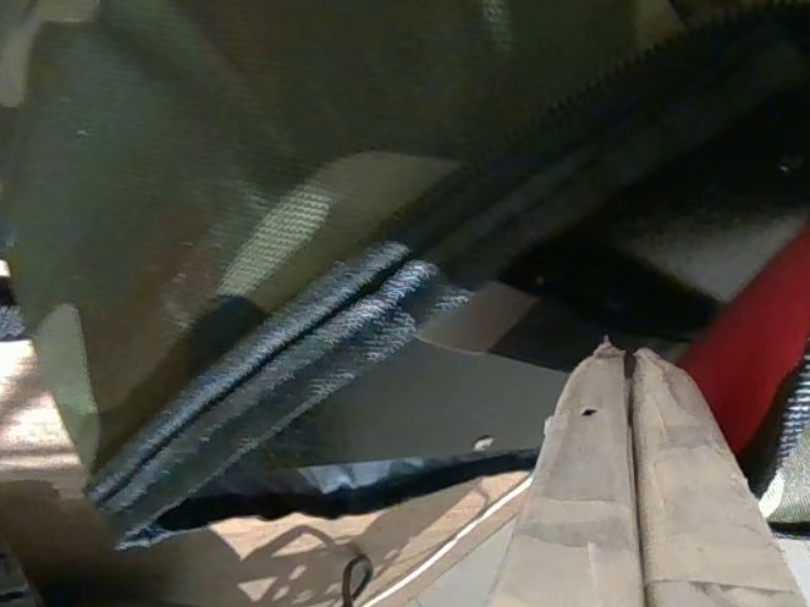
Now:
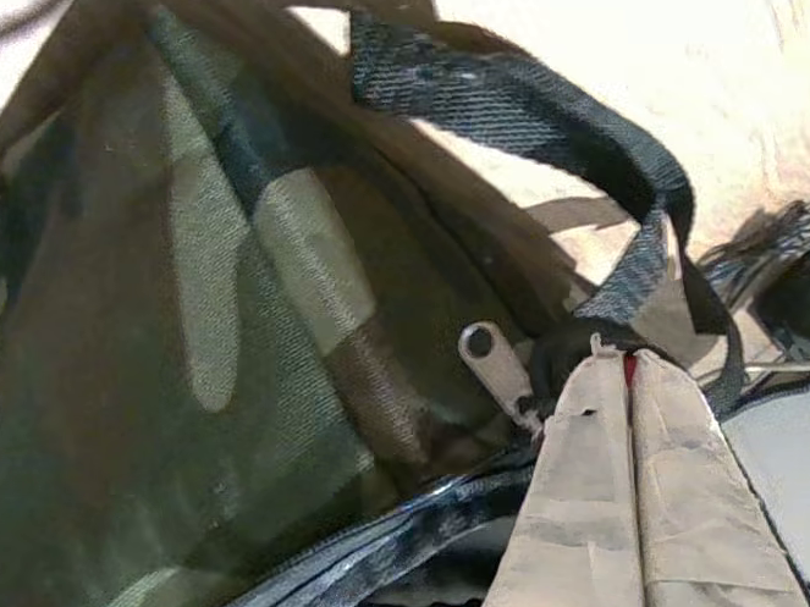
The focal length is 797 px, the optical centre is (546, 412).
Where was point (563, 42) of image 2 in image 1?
out of view
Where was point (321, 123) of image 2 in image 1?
out of view
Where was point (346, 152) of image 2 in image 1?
out of view
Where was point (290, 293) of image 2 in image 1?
out of view
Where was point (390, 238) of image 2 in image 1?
out of view
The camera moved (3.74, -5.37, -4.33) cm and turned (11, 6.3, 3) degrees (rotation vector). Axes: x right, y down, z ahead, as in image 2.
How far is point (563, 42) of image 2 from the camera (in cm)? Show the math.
In image 1: out of view, so can't triangulate
Depth by eye ≈ 34.4 cm
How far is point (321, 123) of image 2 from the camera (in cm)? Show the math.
In image 1: out of view, so can't triangulate
Depth by eye ≈ 19.4 cm
